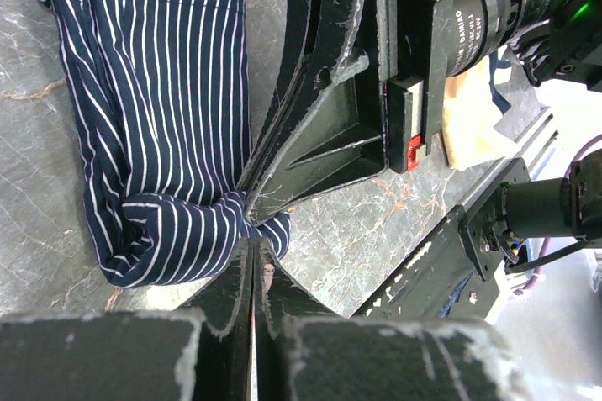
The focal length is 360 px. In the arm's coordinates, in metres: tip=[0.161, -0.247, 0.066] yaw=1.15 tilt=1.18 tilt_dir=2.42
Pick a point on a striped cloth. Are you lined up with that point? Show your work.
Striped cloth: pixel (152, 51)
Where the gripper would land if lowered straight down: (194, 252)
Error right in the picture: about -0.032 m
Error up in the picture: about 0.102 m
Picture right, in the arm's axes = (cos(yaw), sin(yaw)) = (cos(1.15), sin(1.15)) = (0.408, 0.913)
Picture up, in the arm's axes = (-sin(yaw), cos(yaw)) = (-0.913, 0.408)
Move = error right * picture right + error up * picture up = -0.032 * (0.408, 0.913) + 0.102 * (-0.913, 0.408) = (-0.106, 0.012) m
New position = tip + move = (0.161, -0.247) + (-0.106, 0.012) = (0.055, -0.235) m
Distance to move = sqrt((-0.106)^2 + 0.012^2) = 0.107 m
Lined up (within 0.02 m)? 0.107 >= 0.02, so no
